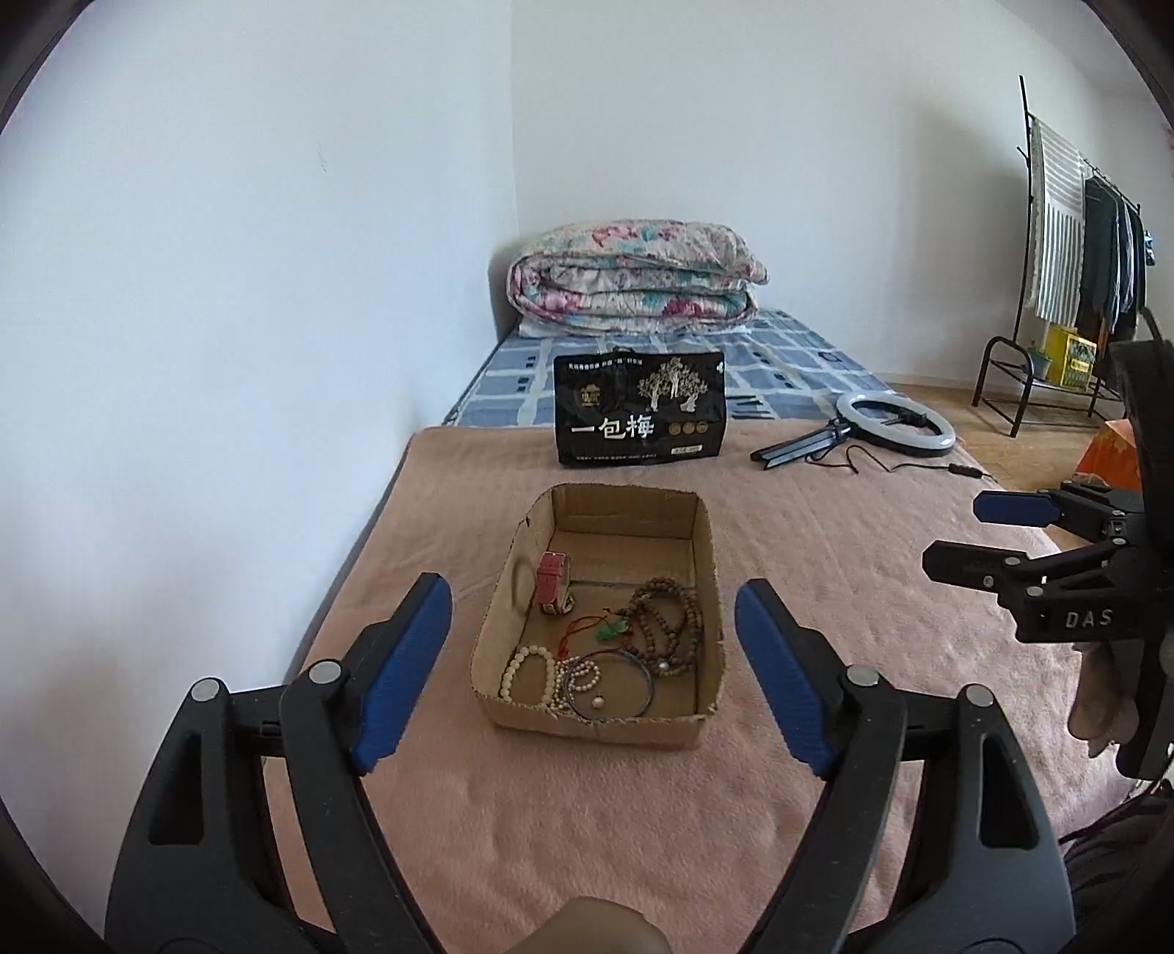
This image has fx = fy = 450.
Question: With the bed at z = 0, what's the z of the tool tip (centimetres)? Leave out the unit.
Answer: 22.9

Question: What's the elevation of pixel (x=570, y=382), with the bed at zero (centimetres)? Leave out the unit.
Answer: 11.3

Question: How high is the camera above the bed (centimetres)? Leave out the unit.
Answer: 32.7

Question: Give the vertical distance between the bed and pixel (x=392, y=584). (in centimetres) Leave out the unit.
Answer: 0.0

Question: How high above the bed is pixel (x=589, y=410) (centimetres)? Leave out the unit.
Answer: 7.7

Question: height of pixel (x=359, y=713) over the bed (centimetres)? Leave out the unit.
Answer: 25.2

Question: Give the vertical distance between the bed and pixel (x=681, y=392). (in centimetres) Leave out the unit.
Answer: 9.2

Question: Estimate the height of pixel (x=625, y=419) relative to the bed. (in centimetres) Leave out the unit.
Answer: 6.2

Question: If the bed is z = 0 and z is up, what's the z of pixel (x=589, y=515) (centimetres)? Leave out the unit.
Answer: 2.3

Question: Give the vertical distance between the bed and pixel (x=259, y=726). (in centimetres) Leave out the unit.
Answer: 25.0

